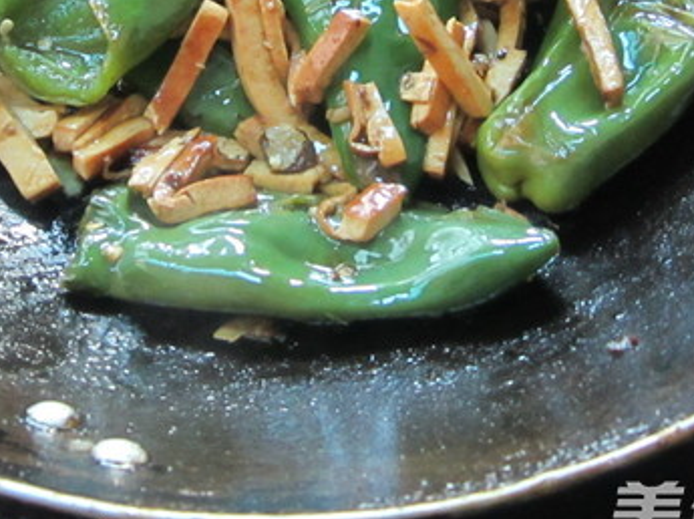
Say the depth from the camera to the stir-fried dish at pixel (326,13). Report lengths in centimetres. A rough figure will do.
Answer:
46 cm
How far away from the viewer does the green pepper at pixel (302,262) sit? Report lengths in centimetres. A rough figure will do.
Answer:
41 cm
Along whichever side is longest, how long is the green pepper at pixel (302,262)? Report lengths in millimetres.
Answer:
110 mm
